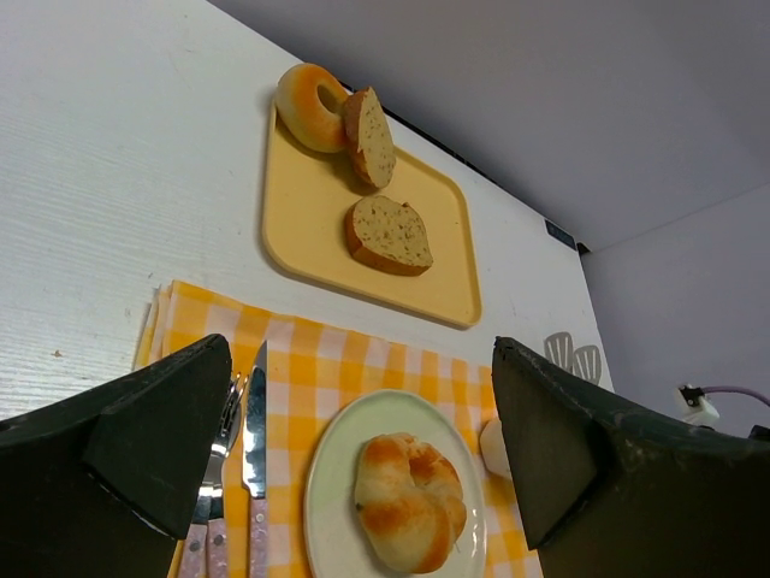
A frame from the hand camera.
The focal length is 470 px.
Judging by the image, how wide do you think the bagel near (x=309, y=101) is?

68 mm

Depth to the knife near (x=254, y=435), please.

351 mm

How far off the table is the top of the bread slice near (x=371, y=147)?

75 mm

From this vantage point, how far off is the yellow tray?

479 mm

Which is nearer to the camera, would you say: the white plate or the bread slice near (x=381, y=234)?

The white plate

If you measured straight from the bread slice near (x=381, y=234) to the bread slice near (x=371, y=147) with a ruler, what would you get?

93 mm

